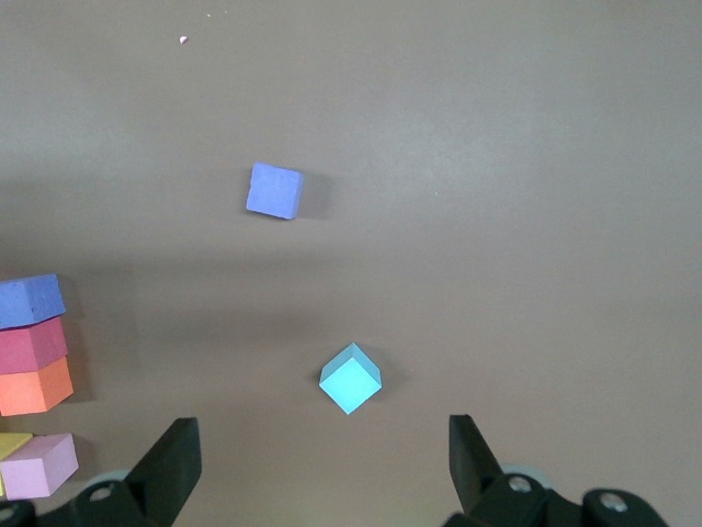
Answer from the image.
Ignoring sideways offset, the light-blue cube at (349, 381) is ahead of the fingertips along the gripper's pointing direction by 392 millimetres.
The lateral offset of the light-blue cube at (349, 381) from the gripper fingertips is 9 millimetres to the right.
